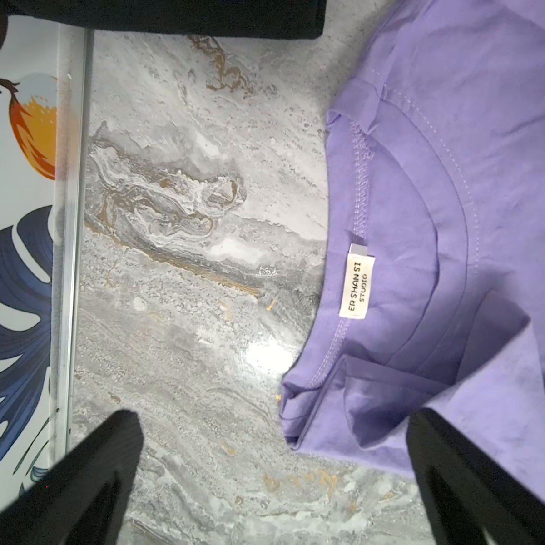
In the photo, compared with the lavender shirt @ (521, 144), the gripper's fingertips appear lower.
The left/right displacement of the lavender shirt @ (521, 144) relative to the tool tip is 5.3 in right.
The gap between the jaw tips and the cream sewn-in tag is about 4.8 in.
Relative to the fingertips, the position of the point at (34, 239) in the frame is higher.
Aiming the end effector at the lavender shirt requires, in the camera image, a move up.
